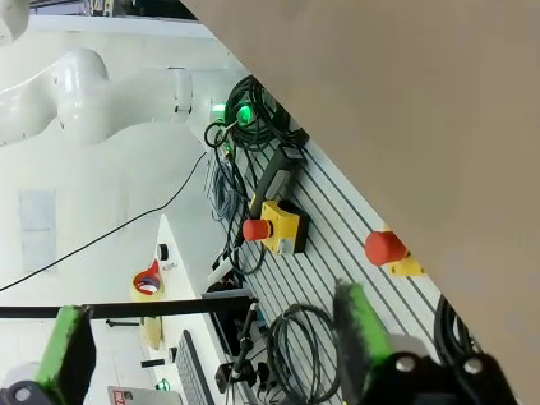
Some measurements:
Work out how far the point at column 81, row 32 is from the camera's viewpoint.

approximately 1032 mm

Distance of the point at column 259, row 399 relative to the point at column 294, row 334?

approximately 160 mm

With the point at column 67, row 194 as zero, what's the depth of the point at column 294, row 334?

approximately -436 mm

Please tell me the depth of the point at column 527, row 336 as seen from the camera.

approximately 310 mm

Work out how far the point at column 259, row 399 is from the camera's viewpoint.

approximately 880 mm

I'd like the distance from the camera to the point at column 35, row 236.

approximately 1338 mm

